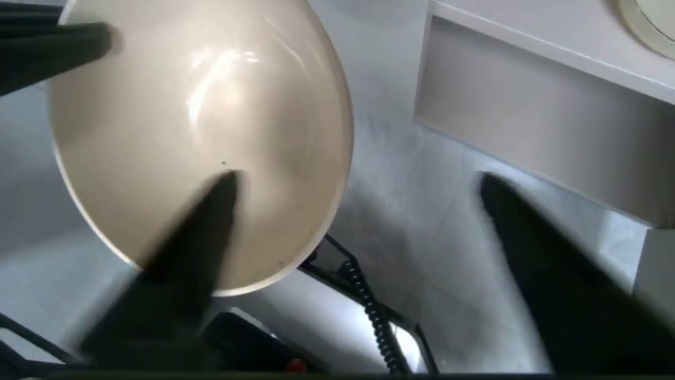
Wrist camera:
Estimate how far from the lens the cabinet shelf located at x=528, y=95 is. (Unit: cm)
55.8 cm
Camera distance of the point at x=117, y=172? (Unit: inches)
7.4 in
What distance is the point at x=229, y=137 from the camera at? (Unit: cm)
20.6 cm
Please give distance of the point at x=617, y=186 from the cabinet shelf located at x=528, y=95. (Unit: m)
0.192 m
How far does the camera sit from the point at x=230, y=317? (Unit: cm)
50.4 cm
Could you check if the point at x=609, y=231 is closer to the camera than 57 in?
Yes
